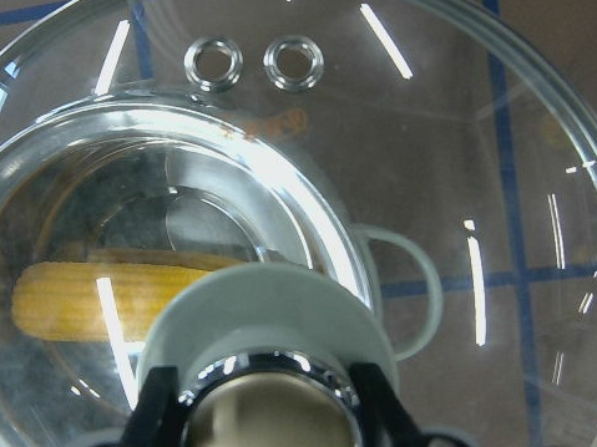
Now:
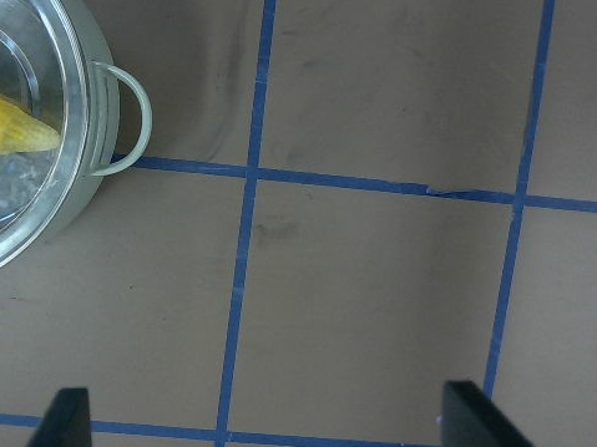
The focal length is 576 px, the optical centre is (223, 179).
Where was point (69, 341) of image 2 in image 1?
out of view
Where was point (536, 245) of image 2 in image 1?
out of view
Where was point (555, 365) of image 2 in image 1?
out of view
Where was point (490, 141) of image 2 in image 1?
out of view
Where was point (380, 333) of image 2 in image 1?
out of view
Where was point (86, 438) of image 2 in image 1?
on the gripper
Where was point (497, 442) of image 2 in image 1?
on the gripper
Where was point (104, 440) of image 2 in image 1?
out of view
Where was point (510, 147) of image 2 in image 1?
out of view
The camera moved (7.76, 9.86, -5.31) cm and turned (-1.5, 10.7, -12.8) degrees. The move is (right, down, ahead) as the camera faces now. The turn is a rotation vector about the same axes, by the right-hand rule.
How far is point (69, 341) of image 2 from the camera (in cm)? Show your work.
Same point in image 1: out of view, so can't triangulate
Depth by eye ≈ 49.6 cm
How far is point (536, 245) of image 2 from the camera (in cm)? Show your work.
Same point in image 1: out of view, so can't triangulate
Depth by eye ≈ 50.4 cm
